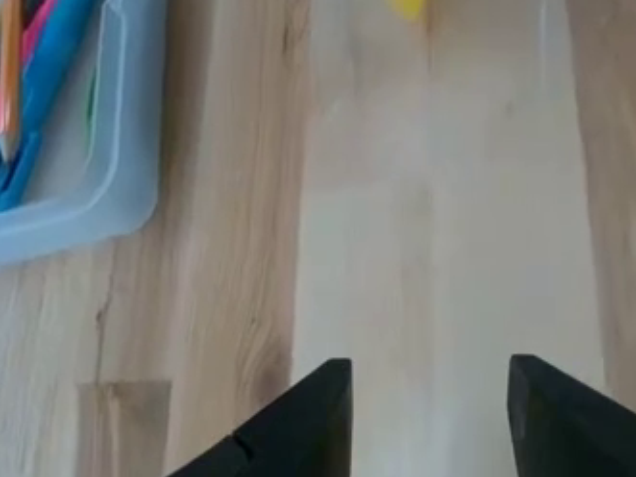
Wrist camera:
> What's the depth to pixel (8, 260)?
[1] 928 millimeters
[2] 1812 millimeters
[3] 476 millimeters
[4] 244 millimeters
4
> How far from pixel (587, 41) is pixel (193, 175)?
[1] 63 millimeters
[2] 138 millimeters
[3] 29 millimeters
2
> From the camera, how far is pixel (120, 408)?
[1] 210 millimeters
[2] 1354 millimeters
[3] 727 millimeters
[4] 390 millimeters
1
